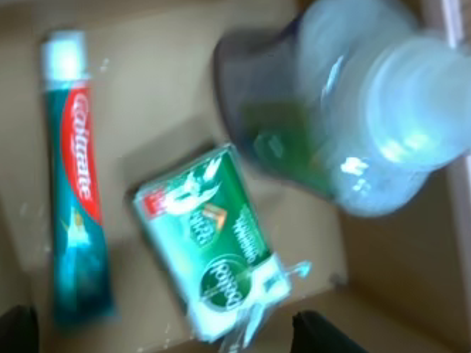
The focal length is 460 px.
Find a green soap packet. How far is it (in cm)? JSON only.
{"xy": [193, 210], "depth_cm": 22.9}
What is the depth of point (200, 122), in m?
0.255
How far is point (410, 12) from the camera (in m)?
0.175
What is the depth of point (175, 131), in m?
0.252
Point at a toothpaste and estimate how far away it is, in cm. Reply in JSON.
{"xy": [84, 302], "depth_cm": 23.1}
